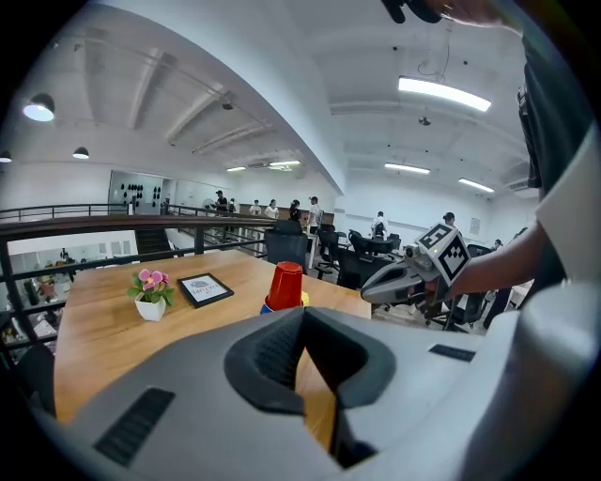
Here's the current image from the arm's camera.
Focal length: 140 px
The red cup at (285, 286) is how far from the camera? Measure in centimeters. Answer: ~22.3 centimeters
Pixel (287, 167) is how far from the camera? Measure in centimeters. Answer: ~469.5 centimeters
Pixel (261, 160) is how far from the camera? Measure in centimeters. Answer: ~485.3 centimeters
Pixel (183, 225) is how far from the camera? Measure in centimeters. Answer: ~74.5 centimeters
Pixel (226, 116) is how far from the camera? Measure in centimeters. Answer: ~263.1 centimeters
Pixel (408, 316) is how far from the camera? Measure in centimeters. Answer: ~156.6 centimeters
